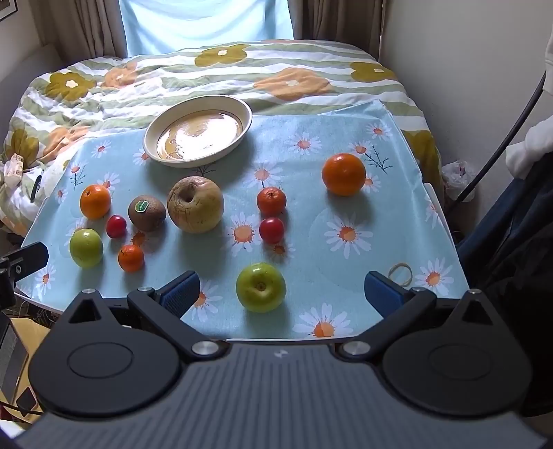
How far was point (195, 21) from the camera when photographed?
122.2cm

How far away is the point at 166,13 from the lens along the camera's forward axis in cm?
113.4

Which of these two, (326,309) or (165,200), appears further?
(165,200)

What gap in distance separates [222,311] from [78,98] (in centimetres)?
130.8

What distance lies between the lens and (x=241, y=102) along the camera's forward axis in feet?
1.447

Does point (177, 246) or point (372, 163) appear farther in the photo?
point (372, 163)

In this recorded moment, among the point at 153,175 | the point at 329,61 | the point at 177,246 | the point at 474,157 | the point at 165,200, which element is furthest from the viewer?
the point at 329,61

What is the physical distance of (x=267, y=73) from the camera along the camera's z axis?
3.065ft

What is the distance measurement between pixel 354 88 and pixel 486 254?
0.750 m

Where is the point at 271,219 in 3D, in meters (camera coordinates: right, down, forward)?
(-0.010, 0.007, 0.307)

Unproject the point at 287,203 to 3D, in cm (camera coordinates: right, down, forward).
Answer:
(1.0, -1.3, 35.1)

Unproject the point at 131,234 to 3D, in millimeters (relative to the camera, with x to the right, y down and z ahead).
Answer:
(-212, 31, 325)

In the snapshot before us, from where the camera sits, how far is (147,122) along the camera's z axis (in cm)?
79.2

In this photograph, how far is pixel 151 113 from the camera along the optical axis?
81.7cm

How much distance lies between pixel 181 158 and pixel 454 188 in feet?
2.666

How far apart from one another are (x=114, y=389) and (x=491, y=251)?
48.6cm

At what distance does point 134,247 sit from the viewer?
0.943 feet

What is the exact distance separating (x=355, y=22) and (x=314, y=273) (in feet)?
5.002

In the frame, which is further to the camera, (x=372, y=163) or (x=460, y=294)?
(x=372, y=163)

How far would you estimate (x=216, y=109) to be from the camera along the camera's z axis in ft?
1.545

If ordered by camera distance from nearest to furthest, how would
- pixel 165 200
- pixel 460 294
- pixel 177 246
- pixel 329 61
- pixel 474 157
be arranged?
pixel 460 294 → pixel 177 246 → pixel 165 200 → pixel 474 157 → pixel 329 61

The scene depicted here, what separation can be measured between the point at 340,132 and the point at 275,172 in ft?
0.502

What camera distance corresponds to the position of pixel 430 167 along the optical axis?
0.650m
